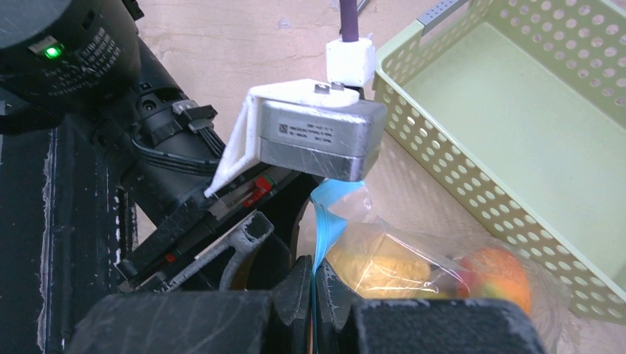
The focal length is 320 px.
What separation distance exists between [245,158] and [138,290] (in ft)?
0.29

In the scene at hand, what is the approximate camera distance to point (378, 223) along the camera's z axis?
0.990 ft

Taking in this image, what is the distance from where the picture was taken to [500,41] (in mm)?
366

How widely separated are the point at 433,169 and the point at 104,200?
0.32 meters

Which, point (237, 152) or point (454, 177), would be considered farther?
point (454, 177)

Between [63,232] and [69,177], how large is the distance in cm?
5.5

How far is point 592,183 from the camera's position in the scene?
0.32 meters

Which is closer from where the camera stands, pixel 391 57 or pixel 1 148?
pixel 391 57

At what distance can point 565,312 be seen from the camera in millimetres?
283

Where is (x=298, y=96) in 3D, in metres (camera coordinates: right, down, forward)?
(-0.007, -0.029, 0.112)

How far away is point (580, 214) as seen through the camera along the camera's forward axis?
307 mm

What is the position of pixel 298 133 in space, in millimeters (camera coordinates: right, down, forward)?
(-7, -17, 111)

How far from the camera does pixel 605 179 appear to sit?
1.042 ft

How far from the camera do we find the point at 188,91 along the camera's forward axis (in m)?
0.35

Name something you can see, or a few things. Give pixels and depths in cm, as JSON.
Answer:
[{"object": "table", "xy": [222, 45], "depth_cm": 36.6}, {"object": "zip-top bag", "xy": [435, 254], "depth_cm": 28.9}, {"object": "green basket", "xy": [517, 110], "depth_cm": 34.0}, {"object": "fake food", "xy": [380, 268], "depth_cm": 27.6}]

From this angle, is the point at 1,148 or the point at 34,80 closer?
the point at 34,80

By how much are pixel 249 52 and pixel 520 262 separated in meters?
0.35

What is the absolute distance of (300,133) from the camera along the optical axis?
4.38 inches
